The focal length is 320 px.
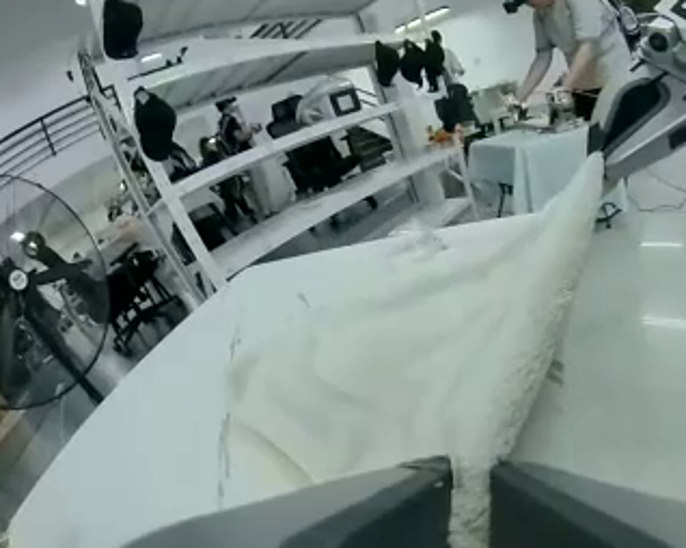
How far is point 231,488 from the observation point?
0.776ft

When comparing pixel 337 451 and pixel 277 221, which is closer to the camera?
pixel 337 451

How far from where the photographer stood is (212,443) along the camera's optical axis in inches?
11.75

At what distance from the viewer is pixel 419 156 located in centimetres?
236.4

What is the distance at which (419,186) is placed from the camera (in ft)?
9.483

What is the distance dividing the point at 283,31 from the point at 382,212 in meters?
5.487

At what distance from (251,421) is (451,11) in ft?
21.871

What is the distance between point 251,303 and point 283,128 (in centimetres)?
269.7

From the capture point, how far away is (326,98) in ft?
6.024

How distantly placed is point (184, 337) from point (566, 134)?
1723 mm

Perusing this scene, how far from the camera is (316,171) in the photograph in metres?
2.821

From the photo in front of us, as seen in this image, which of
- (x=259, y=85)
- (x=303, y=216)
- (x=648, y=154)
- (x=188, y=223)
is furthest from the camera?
(x=259, y=85)

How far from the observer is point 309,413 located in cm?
27.8

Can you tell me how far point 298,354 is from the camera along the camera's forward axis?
0.359 meters

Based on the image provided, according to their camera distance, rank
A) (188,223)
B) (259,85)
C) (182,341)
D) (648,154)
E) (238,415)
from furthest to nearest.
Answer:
1. (259,85)
2. (188,223)
3. (182,341)
4. (238,415)
5. (648,154)

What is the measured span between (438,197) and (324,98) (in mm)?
1454

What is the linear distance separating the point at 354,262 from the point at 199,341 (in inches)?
11.19

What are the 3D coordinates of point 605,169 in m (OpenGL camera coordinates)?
(0.195, 0.090, -0.194)

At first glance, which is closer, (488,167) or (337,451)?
(337,451)

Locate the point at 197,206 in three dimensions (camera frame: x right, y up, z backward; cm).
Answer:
(-111.4, 51.1, -257.1)

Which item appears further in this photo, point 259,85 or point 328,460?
point 259,85

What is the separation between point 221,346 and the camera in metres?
0.486

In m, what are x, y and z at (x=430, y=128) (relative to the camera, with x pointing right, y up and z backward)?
(0.676, 1.262, -2.639)
